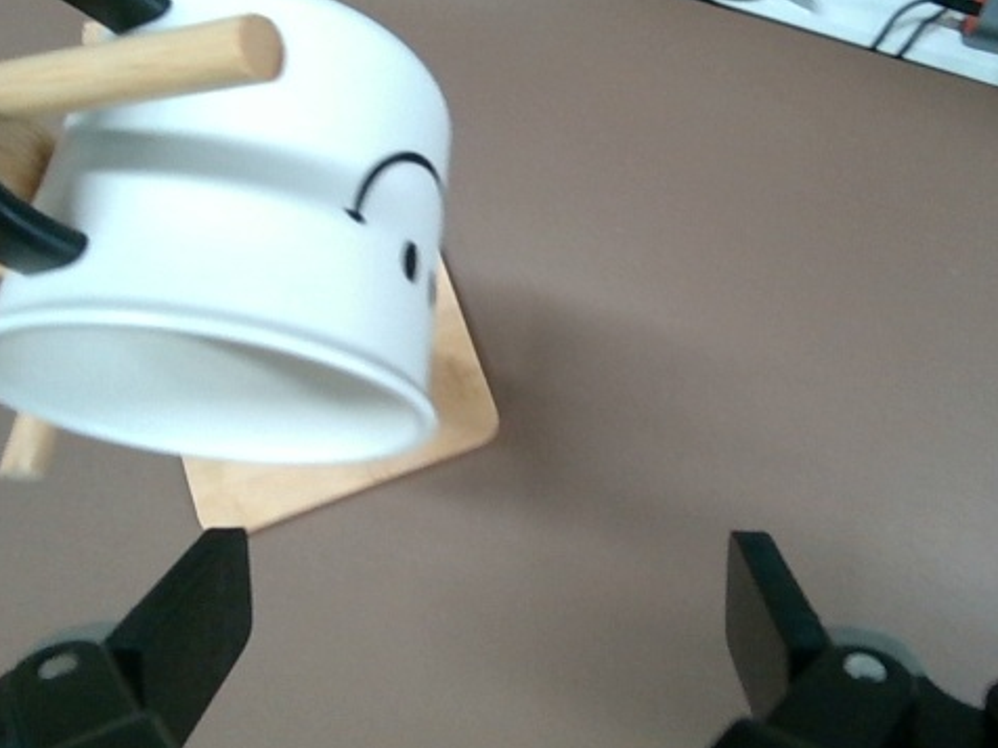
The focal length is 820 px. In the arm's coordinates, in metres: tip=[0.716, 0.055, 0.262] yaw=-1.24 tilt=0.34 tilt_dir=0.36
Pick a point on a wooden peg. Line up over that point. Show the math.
Wooden peg: at (135, 68)
Spot straight below the gripper: (528, 516)
Gap right in the picture ≈ -0.047 m
Gap up in the picture ≈ 0.079 m
Picture right, in the arm's axes = (cos(yaw), sin(yaw)) = (cos(-1.24), sin(-1.24)) = (0.325, -0.946)
Picture up, in the arm's axes = (-sin(yaw), cos(yaw)) = (0.946, 0.325)
Move = gap right × picture right + gap up × picture up = -0.047 × (0.325, -0.946) + 0.079 × (0.946, 0.325) = (0.059, 0.070) m
Target = tip + move = (0.716, 0.055) + (0.059, 0.070) = (0.775, 0.125) m
Length of the move = √(0.059² + 0.070²) = 0.092 m
Lined up before moving (within 0.02 m)? 0.092 ≥ 0.02, so no
